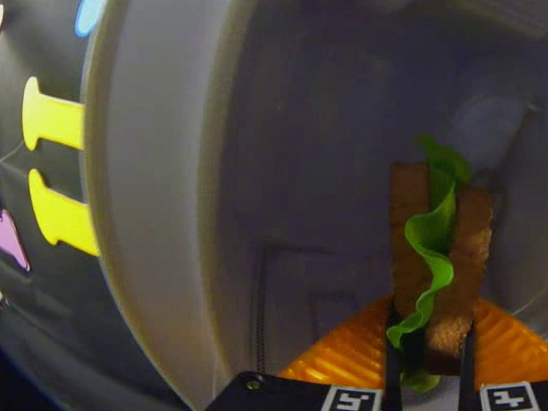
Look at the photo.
Query: Pick the nearer of the spot at (366, 334) and the spot at (172, 159). Use a full sentence.
Result: Comparing the spot at (366, 334) with the spot at (172, 159), the nearer to the camera is the spot at (172, 159).
Query: Who is nearer to the camera, the spot at (495, 333) or the spot at (522, 272)? Use a full sentence.
Result: Of the two, the spot at (495, 333) and the spot at (522, 272), the one nearest the camera is the spot at (495, 333).
Query: From the spot at (502, 83), how far is the spot at (446, 252)? Use a full sentence.
Result: The segment joining the spot at (502, 83) and the spot at (446, 252) has a length of 17.9 centimeters.
Query: If I'm looking through this camera, how far away is the spot at (502, 83)? Tell me briefly.
Result: The depth of the spot at (502, 83) is 18.4 centimeters.
Query: i need the depth for the spot at (428, 288)
Use a full sentence.
Result: The spot at (428, 288) appears at a camera distance of 10.3 centimeters.
